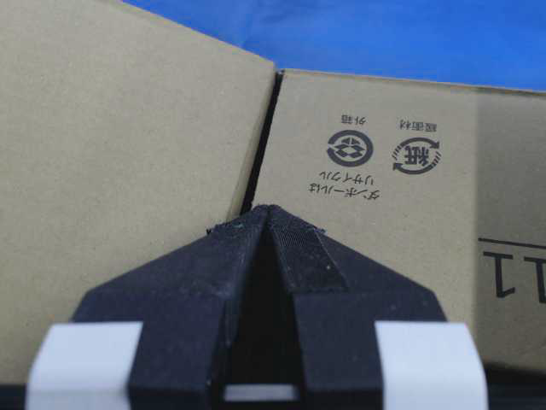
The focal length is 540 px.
The camera's distance to the spot at (439,389) comes out to 6.5 cm.
